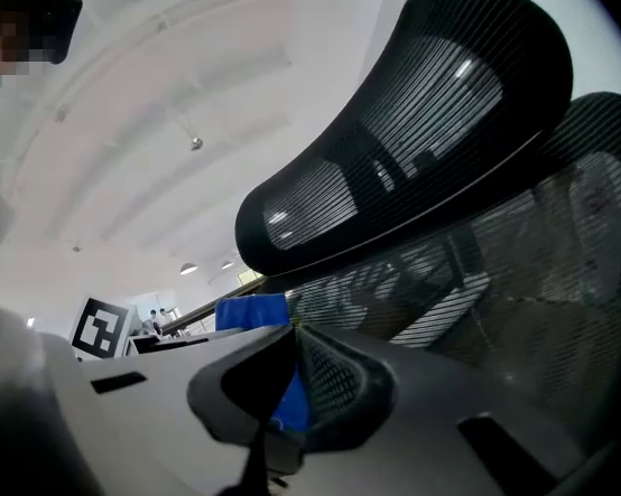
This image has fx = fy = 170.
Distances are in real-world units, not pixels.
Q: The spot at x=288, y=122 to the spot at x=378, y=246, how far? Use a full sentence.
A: A string stretched from the spot at x=288, y=122 to the spot at x=378, y=246 would measure 4.08 m.
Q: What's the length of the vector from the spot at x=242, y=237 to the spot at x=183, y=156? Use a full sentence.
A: Going straight from the spot at x=242, y=237 to the spot at x=183, y=156 covers 3.59 m.
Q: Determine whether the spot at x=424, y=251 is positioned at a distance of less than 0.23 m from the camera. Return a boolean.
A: True
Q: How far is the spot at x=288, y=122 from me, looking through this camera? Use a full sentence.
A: The distance from the camera to the spot at x=288, y=122 is 3.15 m.
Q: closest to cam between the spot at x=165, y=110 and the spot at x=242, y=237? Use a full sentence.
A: The spot at x=165, y=110 and the spot at x=242, y=237 differ in depth, and the closer of them is the spot at x=242, y=237.
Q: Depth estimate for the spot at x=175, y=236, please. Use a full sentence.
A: From the viewpoint of this photo, the spot at x=175, y=236 is 4.22 m away.
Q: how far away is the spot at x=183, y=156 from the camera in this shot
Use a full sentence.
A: From the viewpoint of this photo, the spot at x=183, y=156 is 2.44 m away.
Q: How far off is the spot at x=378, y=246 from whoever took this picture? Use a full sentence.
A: The picture puts the spot at x=378, y=246 at a depth of 0.15 m.
